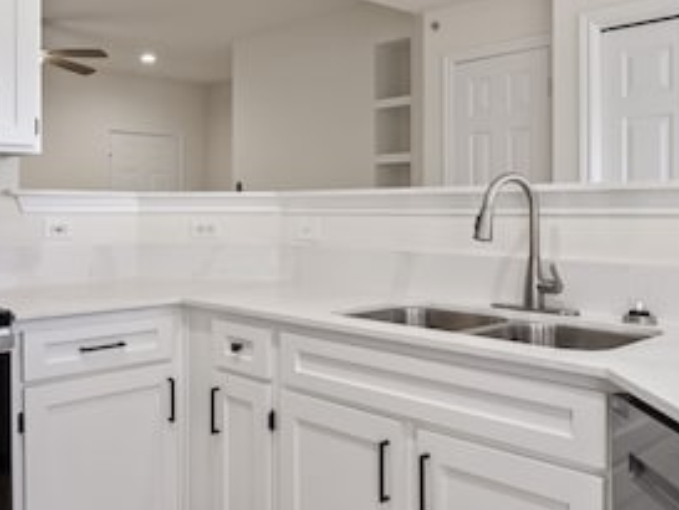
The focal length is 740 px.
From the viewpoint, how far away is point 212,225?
2974 millimetres

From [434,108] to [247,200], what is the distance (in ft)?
6.58

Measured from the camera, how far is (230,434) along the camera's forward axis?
2.25 m

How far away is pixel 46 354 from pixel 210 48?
4988mm

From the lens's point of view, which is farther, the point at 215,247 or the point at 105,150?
the point at 105,150

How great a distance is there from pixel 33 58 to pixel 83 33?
157 inches

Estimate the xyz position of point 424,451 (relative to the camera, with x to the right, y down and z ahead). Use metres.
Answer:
(0.18, 0.44, 1.72)

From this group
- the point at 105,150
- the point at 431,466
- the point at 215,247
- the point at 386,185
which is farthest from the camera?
the point at 105,150

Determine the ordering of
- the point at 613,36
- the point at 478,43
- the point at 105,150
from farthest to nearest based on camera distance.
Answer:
the point at 105,150, the point at 478,43, the point at 613,36

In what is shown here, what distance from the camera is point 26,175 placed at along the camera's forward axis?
7.07m

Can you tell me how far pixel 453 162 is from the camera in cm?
454

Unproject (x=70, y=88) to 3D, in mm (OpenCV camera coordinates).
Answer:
(-2725, -1688, 7116)

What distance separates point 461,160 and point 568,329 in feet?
8.61

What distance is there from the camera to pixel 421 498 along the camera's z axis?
5.67 feet

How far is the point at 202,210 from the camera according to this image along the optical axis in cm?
296

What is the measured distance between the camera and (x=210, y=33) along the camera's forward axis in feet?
19.5

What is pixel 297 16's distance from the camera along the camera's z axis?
18.1 ft

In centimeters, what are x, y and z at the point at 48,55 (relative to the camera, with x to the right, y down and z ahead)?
(-209, -143, 502)

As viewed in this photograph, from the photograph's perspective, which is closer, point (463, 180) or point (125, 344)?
point (125, 344)

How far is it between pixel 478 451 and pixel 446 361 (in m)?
0.19

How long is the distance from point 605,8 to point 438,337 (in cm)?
255

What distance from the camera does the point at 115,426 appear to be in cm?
222
